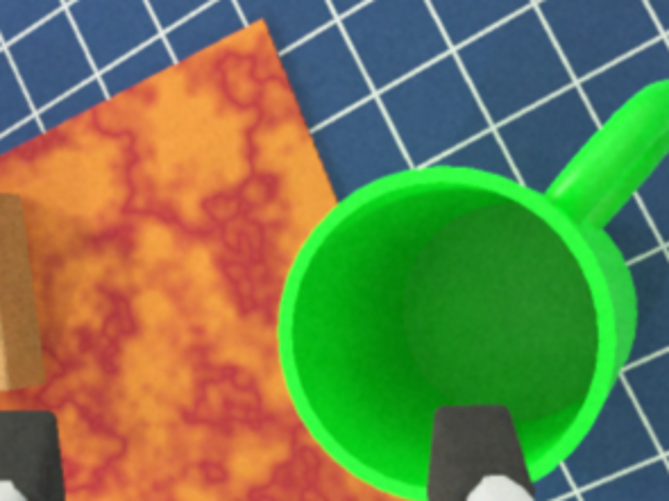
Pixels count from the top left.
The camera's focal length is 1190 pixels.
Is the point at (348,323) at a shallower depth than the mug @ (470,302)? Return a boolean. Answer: true
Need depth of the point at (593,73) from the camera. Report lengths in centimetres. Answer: 33.9 cm
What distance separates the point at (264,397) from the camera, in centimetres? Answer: 36.2 cm
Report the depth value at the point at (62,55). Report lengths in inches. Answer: 15.1 in
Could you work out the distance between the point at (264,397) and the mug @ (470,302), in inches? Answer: 2.8 in
